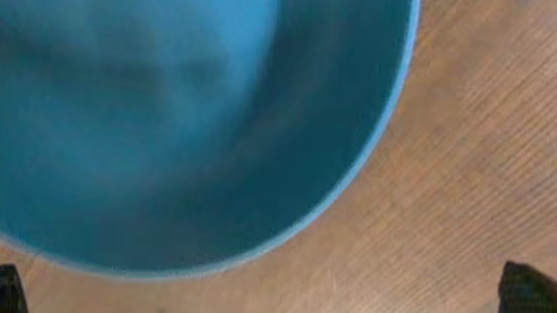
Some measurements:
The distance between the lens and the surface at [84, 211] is 206mm.
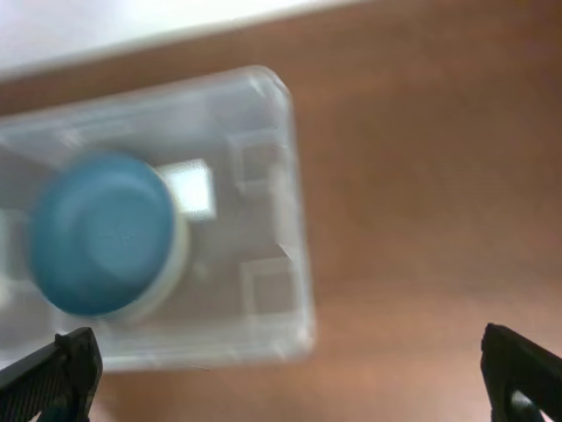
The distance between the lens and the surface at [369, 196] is 481mm.
